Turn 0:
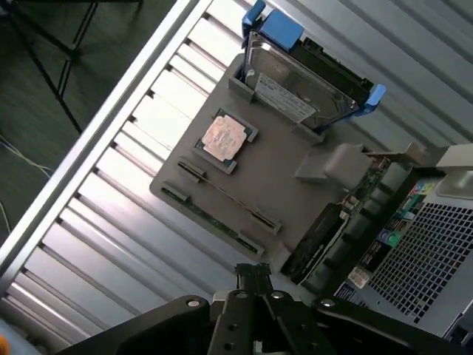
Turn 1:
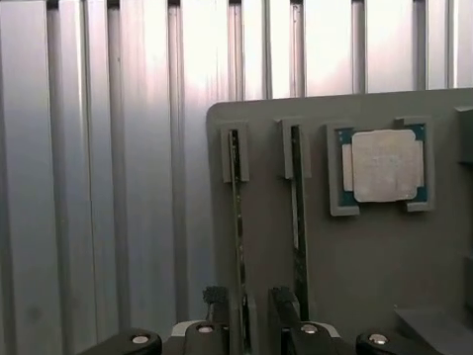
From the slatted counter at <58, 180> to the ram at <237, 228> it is 123 mm.
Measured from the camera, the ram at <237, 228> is 235 mm away.
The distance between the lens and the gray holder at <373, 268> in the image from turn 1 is 250 mm.
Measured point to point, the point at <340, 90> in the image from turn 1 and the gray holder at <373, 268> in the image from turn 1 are 116 mm apart.
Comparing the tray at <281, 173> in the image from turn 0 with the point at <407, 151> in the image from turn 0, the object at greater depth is the tray at <281, 173> in the image from turn 0.
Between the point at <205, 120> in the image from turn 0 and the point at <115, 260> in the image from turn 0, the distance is 208 mm.
